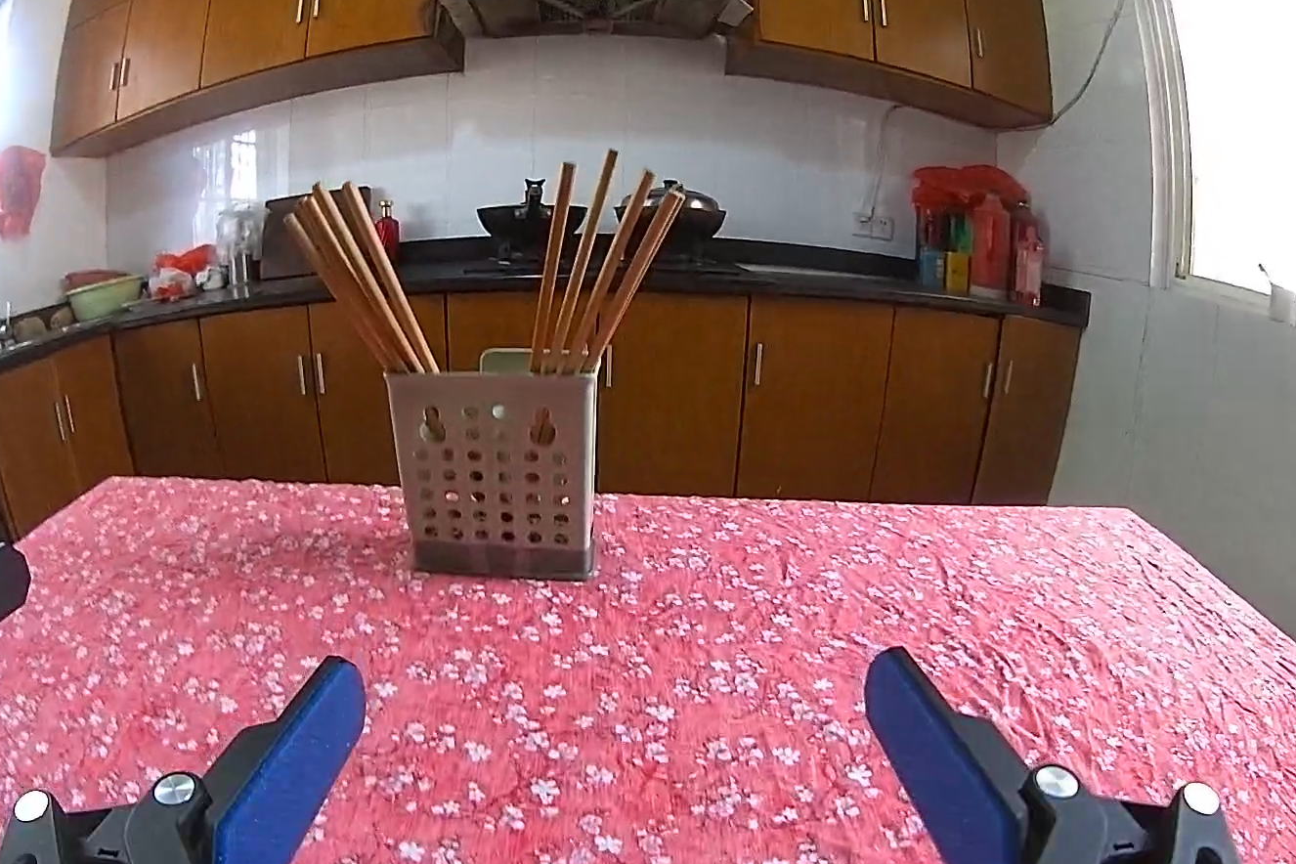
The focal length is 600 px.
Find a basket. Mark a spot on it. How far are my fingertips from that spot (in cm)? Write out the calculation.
Where the fingertips would meet: at (621, 650), depth ≈ 12.9 cm
Basket: at (496, 455), depth ≈ 37.6 cm
Forward = object depth − fingertip depth = 37.6 − 12.9 = 24.7 cm
Right of the fingertips ≈ -7.7 cm
Down from the fingertips ≈ -5.4 cm
Distance = √(forward² + right² + down²) = √(24.7² + (-7.7)² + (-5.4)²) = 26.4 cm
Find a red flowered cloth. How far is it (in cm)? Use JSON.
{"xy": [615, 857], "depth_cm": 21.1}
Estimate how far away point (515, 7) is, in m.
1.37
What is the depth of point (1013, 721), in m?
0.27
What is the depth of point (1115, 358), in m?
1.36
